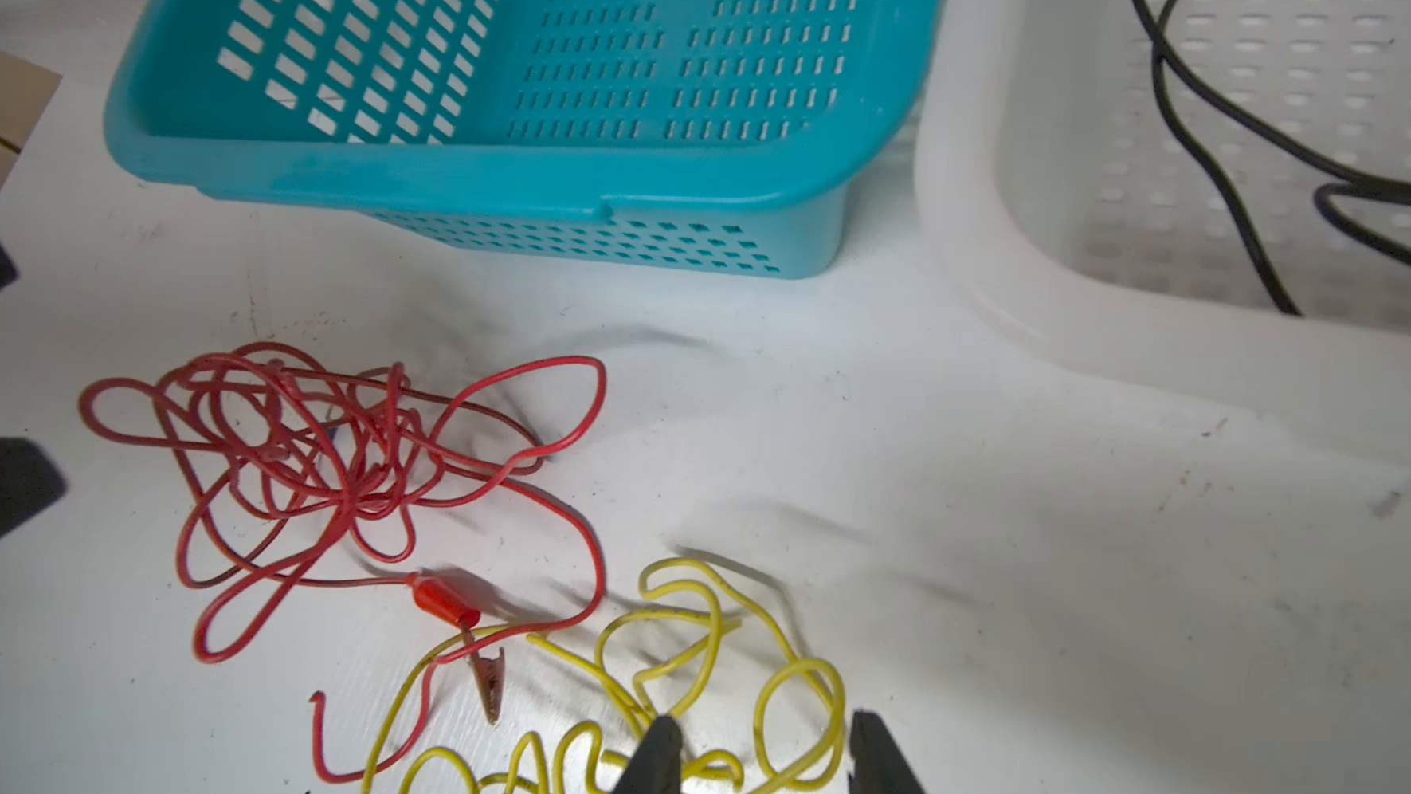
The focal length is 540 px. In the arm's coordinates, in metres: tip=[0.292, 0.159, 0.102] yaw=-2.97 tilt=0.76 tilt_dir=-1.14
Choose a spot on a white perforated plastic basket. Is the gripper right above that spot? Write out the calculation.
White perforated plastic basket: at (973, 249)
Where the gripper would land: (821, 672)
Offset right in the image ≈ 0.041 m
Offset up in the image ≈ 0.078 m
Image right, in the arm's axes = (cos(yaw), sin(yaw)) = (cos(-2.97), sin(-2.97)) = (-0.985, -0.171)
Image up, in the arm's axes = (-sin(yaw), cos(yaw)) = (0.171, -0.985)
Move = offset right * image right + offset up * image up = 0.041 * (-0.985, -0.171) + 0.078 * (0.171, -0.985) = (-0.027, -0.084) m
Target = tip + move = (0.292, 0.159) + (-0.027, -0.084) = (0.265, 0.075) m
Distance to move = sqrt((-0.027)^2 + (-0.084)^2) = 0.088 m
Lined up (within 0.02 m)? 0.088 >= 0.02, so no
